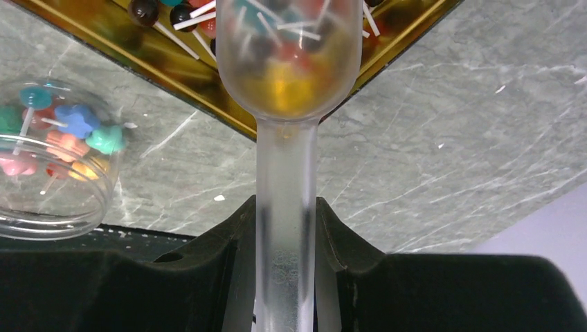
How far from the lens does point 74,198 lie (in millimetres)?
260

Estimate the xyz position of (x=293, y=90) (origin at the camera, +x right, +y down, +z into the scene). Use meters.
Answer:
(-0.002, -0.026, 0.108)

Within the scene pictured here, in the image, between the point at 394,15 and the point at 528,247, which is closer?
the point at 394,15

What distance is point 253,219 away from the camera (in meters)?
0.111

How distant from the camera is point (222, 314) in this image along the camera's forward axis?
67 millimetres

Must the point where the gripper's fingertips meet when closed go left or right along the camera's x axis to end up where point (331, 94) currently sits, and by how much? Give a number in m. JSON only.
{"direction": "right", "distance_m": 0.018}

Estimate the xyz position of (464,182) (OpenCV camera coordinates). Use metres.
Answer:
(0.187, 0.020, 0.339)

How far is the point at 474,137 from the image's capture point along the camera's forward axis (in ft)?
0.934

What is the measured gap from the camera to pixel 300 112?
11.2 cm

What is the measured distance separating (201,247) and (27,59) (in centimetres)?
18.0

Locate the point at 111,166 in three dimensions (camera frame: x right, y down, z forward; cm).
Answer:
(-14.4, 0.1, 22.9)

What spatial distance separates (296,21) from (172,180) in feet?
0.672

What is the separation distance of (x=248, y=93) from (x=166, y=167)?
17.0 cm

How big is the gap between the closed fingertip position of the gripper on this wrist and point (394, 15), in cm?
11.7

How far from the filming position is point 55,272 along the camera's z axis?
0.105 ft

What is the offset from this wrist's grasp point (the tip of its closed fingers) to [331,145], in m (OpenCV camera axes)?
(0.034, -0.035, 0.113)

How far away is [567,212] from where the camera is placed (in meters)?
0.406

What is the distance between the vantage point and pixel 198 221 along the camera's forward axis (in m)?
0.313

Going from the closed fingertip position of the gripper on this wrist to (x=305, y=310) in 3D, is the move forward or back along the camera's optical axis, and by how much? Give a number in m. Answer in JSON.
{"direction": "back", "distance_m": 0.024}

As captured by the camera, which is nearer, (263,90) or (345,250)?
(345,250)

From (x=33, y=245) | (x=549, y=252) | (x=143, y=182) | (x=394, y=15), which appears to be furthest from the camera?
(x=549, y=252)

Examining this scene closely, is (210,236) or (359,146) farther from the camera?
(359,146)

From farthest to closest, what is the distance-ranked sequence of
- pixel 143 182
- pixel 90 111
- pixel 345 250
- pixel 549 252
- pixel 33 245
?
pixel 549 252 → pixel 33 245 → pixel 143 182 → pixel 90 111 → pixel 345 250

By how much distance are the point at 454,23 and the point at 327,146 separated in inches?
5.07

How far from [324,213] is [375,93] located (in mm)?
145

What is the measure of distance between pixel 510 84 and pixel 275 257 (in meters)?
0.243

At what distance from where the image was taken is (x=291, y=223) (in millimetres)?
121
